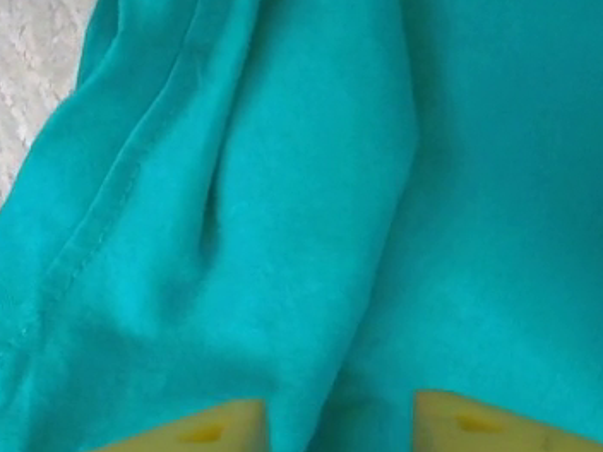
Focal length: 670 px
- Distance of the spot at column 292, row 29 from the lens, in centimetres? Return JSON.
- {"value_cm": 13.3}
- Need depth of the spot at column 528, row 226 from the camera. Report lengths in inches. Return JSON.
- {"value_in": 5.2}
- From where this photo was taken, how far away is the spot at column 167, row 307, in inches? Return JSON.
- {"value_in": 5.5}
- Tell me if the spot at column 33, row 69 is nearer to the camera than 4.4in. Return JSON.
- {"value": false}
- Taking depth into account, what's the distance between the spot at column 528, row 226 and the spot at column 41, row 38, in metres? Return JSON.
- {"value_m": 0.136}
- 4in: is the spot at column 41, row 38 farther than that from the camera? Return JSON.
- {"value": true}
